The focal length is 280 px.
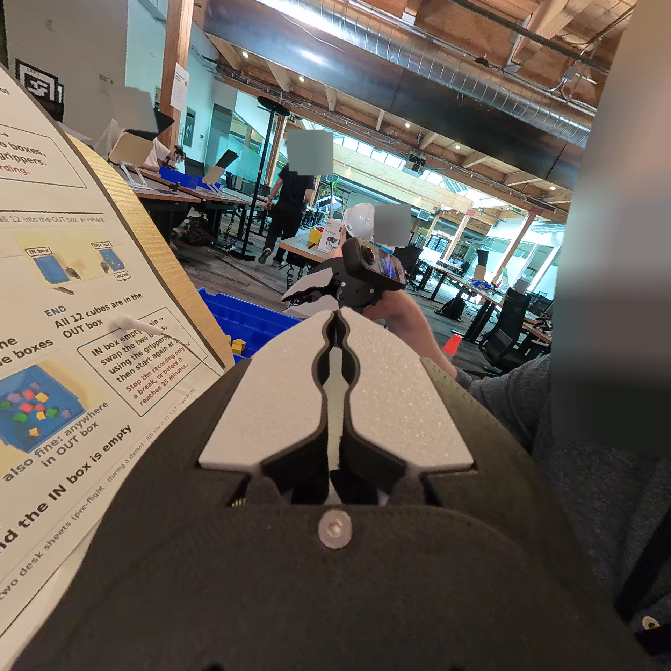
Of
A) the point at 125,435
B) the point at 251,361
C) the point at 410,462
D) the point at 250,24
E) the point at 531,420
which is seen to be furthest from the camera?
the point at 250,24

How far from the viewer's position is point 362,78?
11.351ft

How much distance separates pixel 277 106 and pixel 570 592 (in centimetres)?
437.4

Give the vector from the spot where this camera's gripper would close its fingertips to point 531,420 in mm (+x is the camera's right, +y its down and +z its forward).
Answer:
(274, 130, 252)

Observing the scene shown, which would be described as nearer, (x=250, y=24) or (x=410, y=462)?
(x=410, y=462)

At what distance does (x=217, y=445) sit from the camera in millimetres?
67

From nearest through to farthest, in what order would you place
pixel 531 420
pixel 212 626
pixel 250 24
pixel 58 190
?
pixel 212 626
pixel 58 190
pixel 531 420
pixel 250 24

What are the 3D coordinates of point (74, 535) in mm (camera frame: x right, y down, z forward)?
(-114, 88, 124)

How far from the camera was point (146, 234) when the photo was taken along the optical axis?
24.4 centimetres

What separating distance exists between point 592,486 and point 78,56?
8.124 m

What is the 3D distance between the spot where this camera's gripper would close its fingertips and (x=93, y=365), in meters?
0.144

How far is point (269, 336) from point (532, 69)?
4.615 meters

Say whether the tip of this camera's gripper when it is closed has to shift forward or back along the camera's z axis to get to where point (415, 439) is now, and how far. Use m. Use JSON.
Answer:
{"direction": "back", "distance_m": 0.074}

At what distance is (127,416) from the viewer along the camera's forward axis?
0.167 m

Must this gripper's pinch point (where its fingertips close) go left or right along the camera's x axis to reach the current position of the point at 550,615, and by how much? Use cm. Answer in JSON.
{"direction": "right", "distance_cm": 3.0}

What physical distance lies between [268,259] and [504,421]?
4609mm

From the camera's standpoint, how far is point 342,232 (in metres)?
1.826

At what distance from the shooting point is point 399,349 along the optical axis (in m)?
0.099

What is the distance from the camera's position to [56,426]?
13.5 cm

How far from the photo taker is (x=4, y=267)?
0.140 meters

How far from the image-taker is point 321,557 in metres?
0.045

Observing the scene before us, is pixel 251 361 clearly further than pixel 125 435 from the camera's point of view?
No

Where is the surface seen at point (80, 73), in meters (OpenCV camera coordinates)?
(-4.417, -4.550, 4.884)

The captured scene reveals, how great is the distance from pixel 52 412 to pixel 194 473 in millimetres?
130

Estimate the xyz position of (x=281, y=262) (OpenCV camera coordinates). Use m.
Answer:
(-0.850, -1.153, 4.434)

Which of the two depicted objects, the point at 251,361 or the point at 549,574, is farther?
the point at 251,361

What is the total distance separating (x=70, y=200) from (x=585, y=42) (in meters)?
4.912
